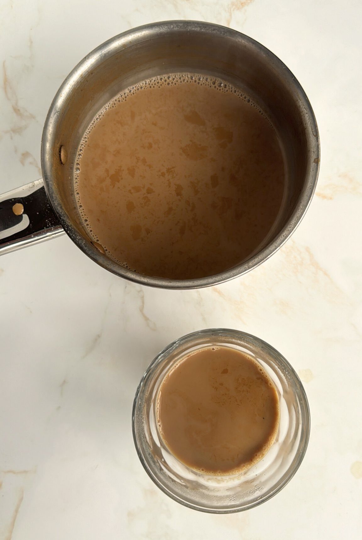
To pick up the glass rim, how wide is it across?
1. 17 cm
2. 33 cm
3. 9 cm
4. 64 cm
3.
What's the camera depth reading for the clear glass tumbler?
1. 19 cm
2. 31 cm
2.
Report the point-to-point distance between the clear glass tumbler near (229,484) and the glass rim near (279,362).
1. 6 cm
2. 16 cm
3. 10 cm
1.
Tell me how wide the clear glass tumbler is.
1. 4 cm
2. 8 cm
2.
